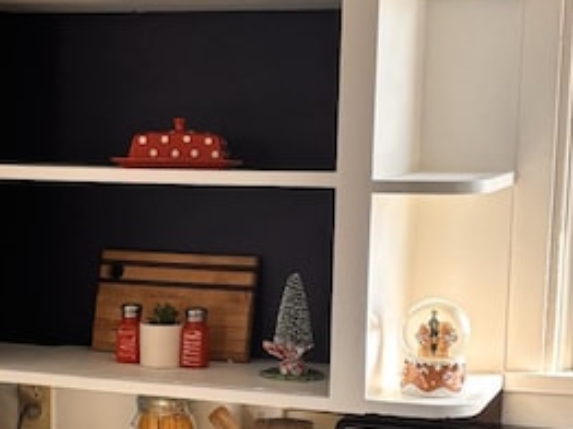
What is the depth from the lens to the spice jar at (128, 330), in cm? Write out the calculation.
Edges: (129, 303), (127, 365)
Real span parallel to the image plane ≈ 9.6 cm
Span in the image = √((129 − 127)² + (365 − 303)²) = 62 px
Focal length ≈ 1410 px
Distance from the camera = focal length × real span ÷ span in the image = 1410 × 9.6 ÷ 62 = 218.3 cm
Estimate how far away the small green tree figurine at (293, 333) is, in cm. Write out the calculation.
Edges: (291, 274), (311, 379)
Real span parallel to the image plane ≈ 15.9 cm
Span in the image = √((311 − 291)² + (379 − 274)²) = 107 px
Distance from the camera = focal length × real span ÷ span in the image = 1410 × 15.9 ÷ 107 = 209.5 cm
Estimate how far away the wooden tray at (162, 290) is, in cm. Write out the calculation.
Edges: (94, 298), (255, 311)
Real span parallel to the image plane ≈ 25.9 cm
Span in the image = √((255 − 94)² + (311 − 298)²) = 162 px
Distance from the camera = focal length × real span ÷ span in the image = 1410 × 25.9 ÷ 162 = 225.4 cm
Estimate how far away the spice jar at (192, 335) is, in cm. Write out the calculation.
Edges: (195, 308), (193, 369)
Real span parallel to the image plane ≈ 9.4 cm
Span in the image = √((195 − 193)² + (369 − 308)²) = 61 px
Distance from the camera = focal length × real span ÷ span in the image = 1410 × 9.4 ÷ 61 = 217.3 cm
